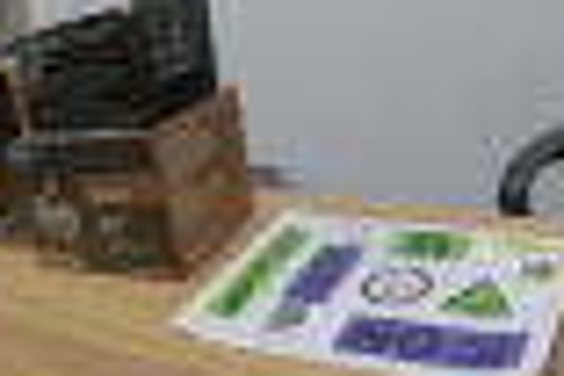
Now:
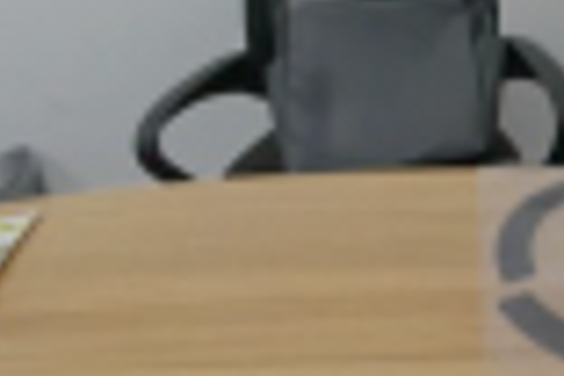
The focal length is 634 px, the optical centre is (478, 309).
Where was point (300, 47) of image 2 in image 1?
out of view
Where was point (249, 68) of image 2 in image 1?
out of view
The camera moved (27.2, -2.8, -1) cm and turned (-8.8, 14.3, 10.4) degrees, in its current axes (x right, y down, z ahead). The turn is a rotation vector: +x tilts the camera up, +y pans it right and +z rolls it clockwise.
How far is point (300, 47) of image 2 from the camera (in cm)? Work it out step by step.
In image 1: out of view, so can't triangulate
Depth by eye ≈ 83.6 cm
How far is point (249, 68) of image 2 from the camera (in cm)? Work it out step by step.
In image 1: out of view, so can't triangulate
Depth by eye ≈ 96.1 cm
